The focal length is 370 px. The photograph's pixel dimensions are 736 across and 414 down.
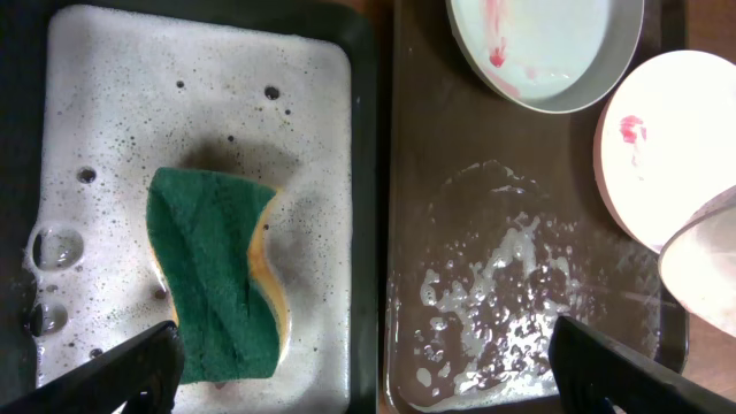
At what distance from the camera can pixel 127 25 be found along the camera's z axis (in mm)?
219

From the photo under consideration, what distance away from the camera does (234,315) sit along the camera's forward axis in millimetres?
205

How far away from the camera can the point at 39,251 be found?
201 mm

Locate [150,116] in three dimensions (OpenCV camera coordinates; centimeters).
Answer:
(-13.3, -5.5, 22.2)

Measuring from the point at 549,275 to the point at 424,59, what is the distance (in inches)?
7.97

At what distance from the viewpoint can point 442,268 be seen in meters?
0.279

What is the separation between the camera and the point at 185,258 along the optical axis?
0.646 ft

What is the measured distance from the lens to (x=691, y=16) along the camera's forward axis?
37.9cm

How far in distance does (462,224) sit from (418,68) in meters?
0.123

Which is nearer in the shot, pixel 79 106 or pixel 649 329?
pixel 79 106

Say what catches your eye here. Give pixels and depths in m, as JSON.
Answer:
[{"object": "foamy small tray", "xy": [206, 46], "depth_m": 0.233}, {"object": "sponge", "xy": [220, 270], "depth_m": 0.203}]

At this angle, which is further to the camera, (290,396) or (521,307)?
(521,307)

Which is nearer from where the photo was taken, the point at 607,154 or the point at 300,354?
the point at 300,354

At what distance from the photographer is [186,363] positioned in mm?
199

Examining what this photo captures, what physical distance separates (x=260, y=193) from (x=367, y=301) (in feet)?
0.341

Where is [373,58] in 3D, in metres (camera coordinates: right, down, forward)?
(0.001, -0.102, 0.253)

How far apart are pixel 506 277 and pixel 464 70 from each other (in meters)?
0.167

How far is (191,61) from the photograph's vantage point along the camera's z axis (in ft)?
0.756
